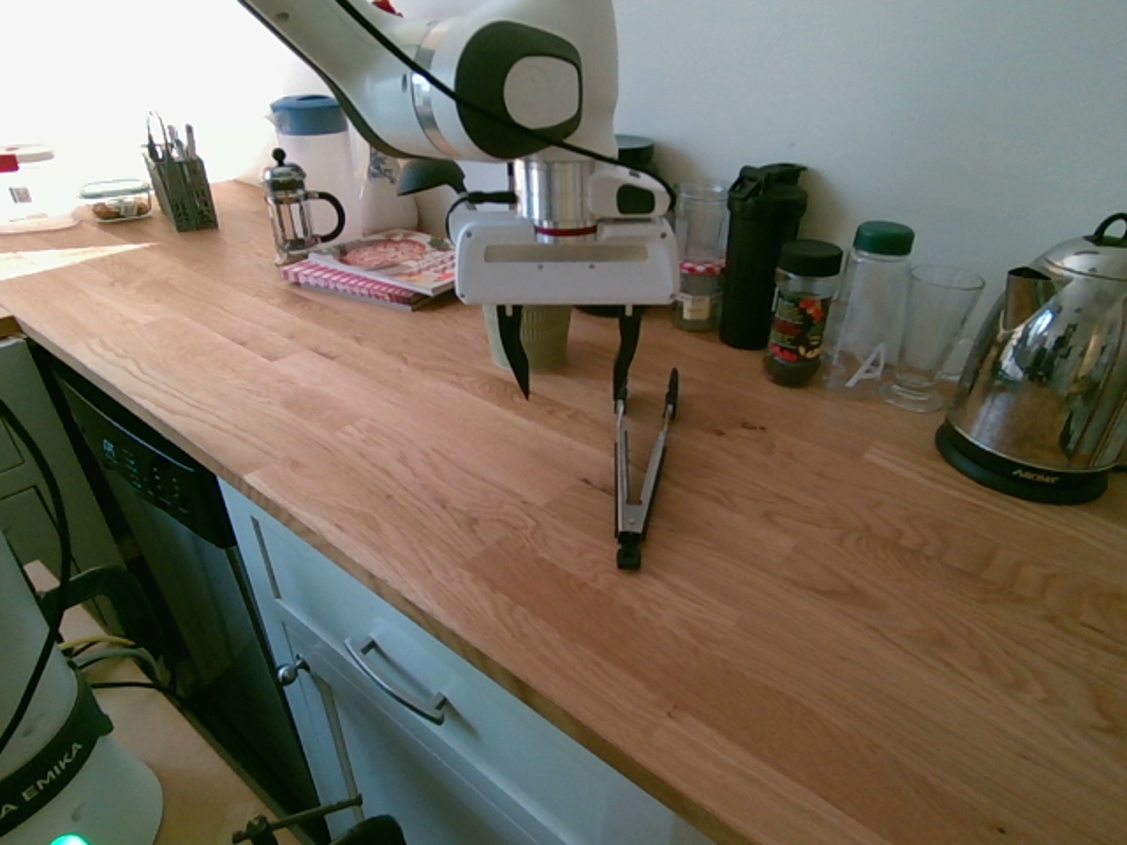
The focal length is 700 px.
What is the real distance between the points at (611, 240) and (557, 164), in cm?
8.3
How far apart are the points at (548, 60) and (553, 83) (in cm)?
1.4
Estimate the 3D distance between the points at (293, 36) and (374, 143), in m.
0.096
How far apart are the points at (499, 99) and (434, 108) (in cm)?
4.8
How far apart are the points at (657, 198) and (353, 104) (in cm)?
24.4
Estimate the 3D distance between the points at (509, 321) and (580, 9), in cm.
25.3
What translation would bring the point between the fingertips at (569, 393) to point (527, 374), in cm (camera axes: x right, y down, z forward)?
-4.0, -1.8, -1.5
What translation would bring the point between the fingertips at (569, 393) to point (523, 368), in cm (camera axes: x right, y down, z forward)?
-4.3, -2.2, -2.0
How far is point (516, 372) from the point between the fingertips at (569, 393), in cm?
5.7
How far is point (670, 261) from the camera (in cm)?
59.2
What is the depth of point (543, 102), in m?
0.477
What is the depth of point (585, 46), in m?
0.509
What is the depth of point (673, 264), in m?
0.593
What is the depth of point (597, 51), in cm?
51.7
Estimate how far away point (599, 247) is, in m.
0.597
